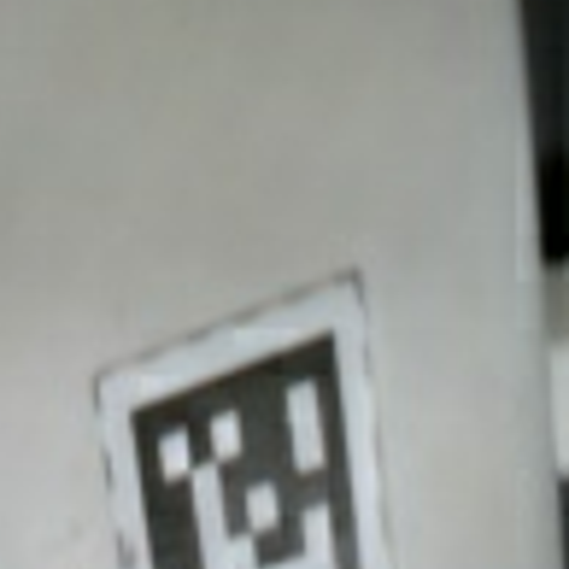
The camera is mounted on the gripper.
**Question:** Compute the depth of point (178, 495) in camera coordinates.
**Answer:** Depth: 8.8 cm.

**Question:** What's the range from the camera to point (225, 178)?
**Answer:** Somewhere near 8.3 cm.

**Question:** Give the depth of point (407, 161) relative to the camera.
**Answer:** Roughly 8.5 cm.

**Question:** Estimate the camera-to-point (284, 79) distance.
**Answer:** It's roughly 8.2 cm from the lens.

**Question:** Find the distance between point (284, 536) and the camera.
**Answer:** About 9.0 cm from the camera.

